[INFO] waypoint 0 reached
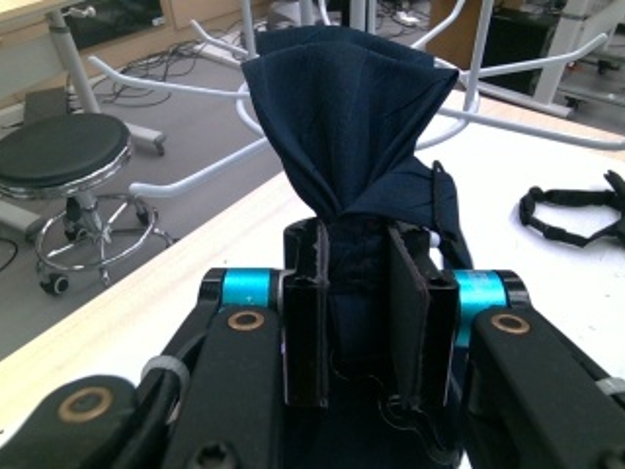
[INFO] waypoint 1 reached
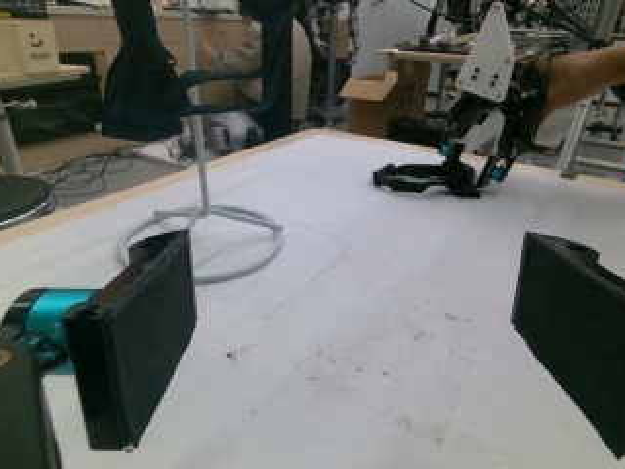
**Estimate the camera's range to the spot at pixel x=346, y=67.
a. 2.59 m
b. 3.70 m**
b

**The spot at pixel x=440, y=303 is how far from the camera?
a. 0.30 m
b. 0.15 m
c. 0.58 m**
a

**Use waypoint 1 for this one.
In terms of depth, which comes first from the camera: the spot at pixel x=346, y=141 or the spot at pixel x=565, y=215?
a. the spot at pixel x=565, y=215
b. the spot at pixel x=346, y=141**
a

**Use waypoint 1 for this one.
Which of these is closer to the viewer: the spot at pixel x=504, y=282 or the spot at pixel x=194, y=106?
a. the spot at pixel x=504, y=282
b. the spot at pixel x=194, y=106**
b

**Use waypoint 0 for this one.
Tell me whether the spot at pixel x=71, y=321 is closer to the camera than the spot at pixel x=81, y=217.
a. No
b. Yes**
b

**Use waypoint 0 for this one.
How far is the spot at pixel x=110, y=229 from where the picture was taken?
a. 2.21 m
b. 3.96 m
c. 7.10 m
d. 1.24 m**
d

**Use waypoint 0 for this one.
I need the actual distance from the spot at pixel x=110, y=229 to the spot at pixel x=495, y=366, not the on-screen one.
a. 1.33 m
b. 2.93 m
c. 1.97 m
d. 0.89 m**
a

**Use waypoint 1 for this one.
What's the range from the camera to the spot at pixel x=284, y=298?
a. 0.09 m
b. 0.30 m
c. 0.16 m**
b

